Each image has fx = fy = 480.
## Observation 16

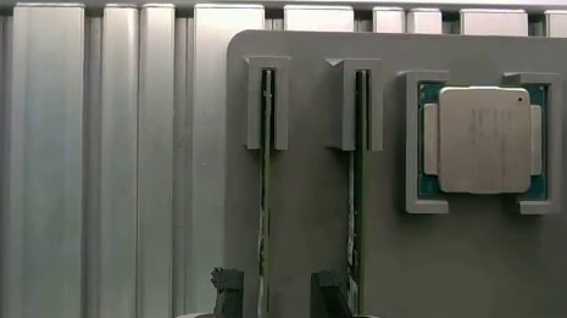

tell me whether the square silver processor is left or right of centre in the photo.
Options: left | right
right
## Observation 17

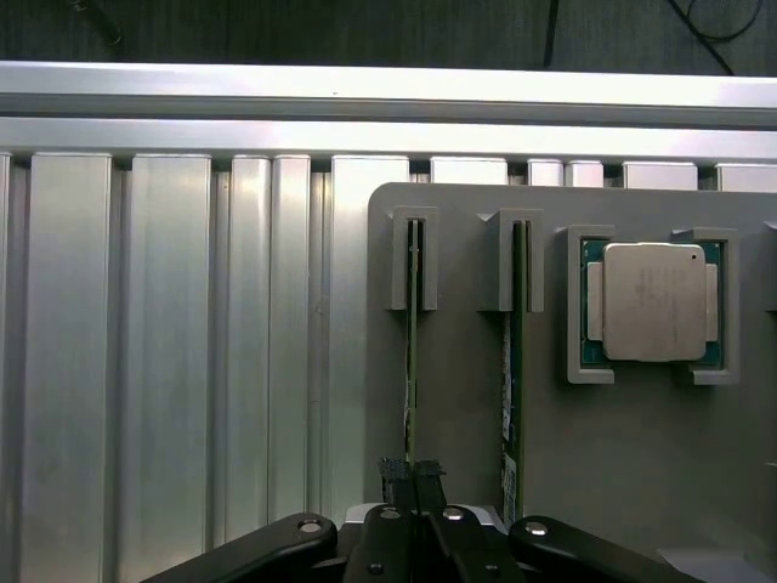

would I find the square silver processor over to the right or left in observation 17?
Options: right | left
right
